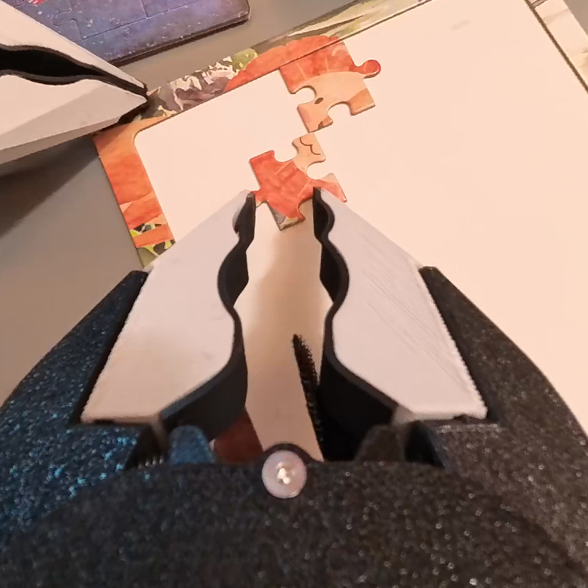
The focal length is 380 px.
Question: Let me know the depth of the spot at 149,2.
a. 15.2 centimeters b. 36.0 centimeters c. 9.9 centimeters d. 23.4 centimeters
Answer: a.

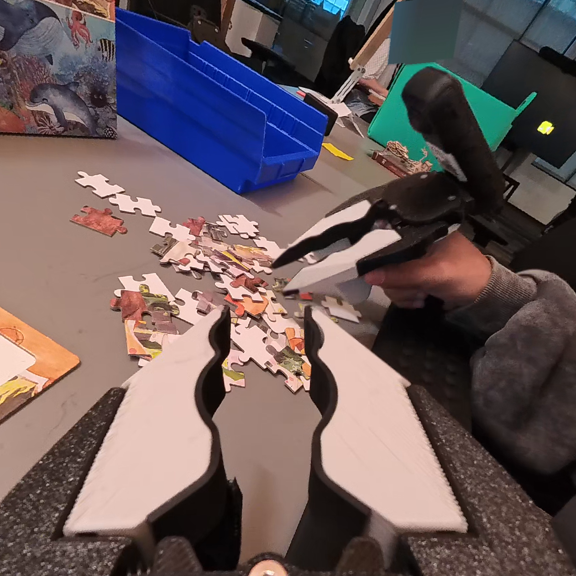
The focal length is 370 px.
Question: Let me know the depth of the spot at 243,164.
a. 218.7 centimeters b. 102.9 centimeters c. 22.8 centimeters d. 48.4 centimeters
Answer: d.

